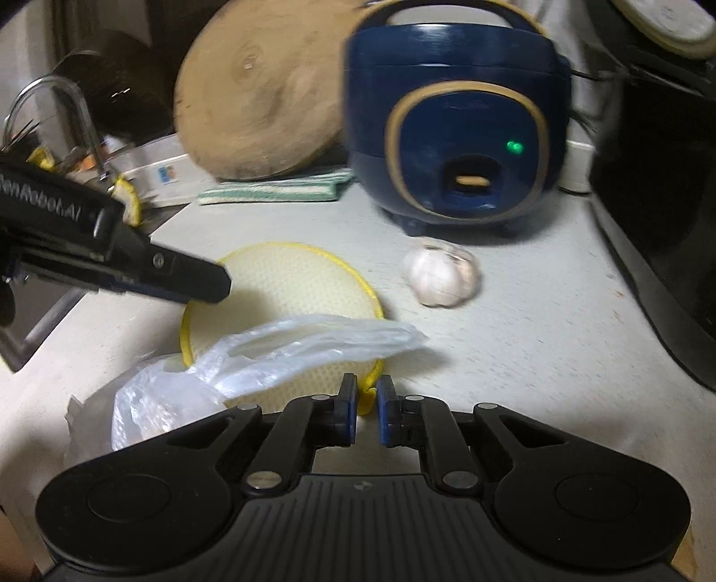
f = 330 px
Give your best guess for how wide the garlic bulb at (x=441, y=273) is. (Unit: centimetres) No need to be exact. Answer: 5
